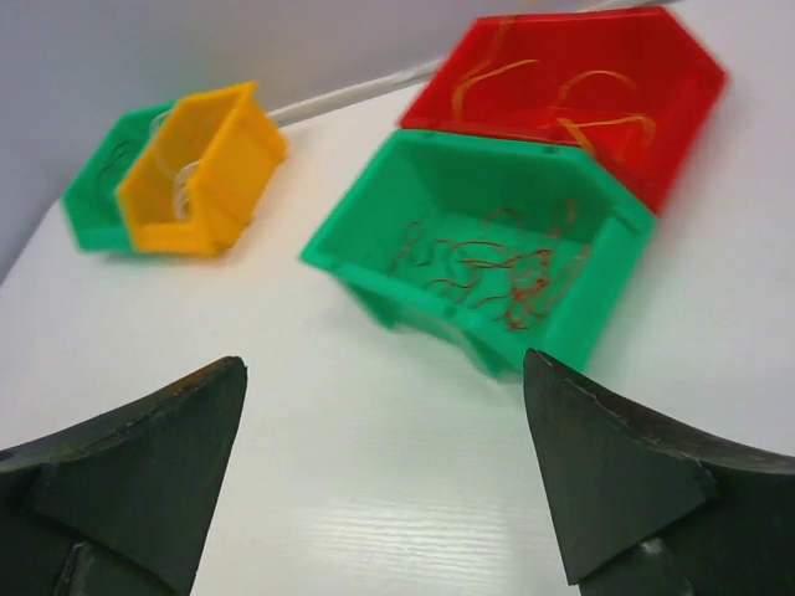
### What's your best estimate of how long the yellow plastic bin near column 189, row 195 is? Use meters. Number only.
0.197

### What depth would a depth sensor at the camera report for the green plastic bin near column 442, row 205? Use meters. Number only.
0.385

